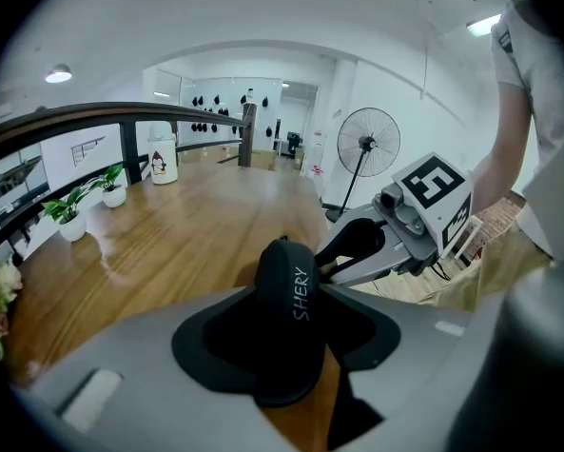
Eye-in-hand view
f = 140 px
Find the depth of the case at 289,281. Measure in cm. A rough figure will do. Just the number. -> 11
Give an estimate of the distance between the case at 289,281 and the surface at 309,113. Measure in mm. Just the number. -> 6125
